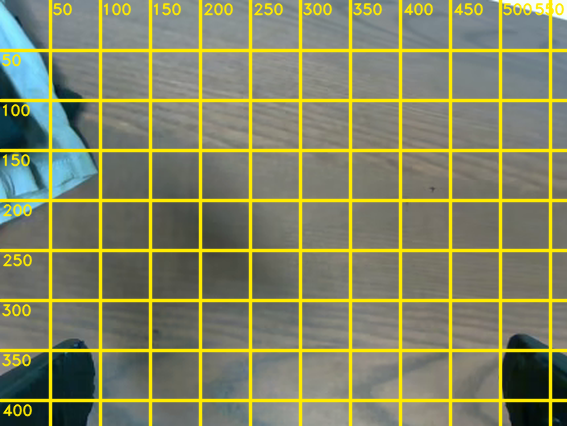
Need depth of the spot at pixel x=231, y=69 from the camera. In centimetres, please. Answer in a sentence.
Seen from the camera, the spot at pixel x=231, y=69 lies at a depth of 45.4 cm.
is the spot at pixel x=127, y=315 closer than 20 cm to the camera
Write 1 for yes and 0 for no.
0
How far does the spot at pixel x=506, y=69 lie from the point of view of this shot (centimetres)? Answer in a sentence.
The depth at the spot at pixel x=506, y=69 is 57.9 cm.
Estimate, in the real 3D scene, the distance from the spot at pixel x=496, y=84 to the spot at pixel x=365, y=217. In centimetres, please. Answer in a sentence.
Between the spot at pixel x=496, y=84 and the spot at pixel x=365, y=217, the distance is 30.7 cm.
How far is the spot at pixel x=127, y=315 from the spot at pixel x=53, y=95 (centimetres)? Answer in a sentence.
Going straight from the spot at pixel x=127, y=315 to the spot at pixel x=53, y=95 covers 17.9 cm.
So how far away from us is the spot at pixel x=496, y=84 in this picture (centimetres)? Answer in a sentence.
The camera sees the spot at pixel x=496, y=84 at a depth of 55.9 cm.
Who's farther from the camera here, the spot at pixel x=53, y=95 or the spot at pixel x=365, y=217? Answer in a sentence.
Between the spot at pixel x=53, y=95 and the spot at pixel x=365, y=217, the one lying at greater depth is the spot at pixel x=365, y=217.
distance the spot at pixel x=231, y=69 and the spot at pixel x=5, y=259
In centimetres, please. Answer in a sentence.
Measured in 3D, the distance from the spot at pixel x=231, y=69 to the spot at pixel x=5, y=259 is 27.6 cm.
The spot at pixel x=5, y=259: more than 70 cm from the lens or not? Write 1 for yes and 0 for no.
0
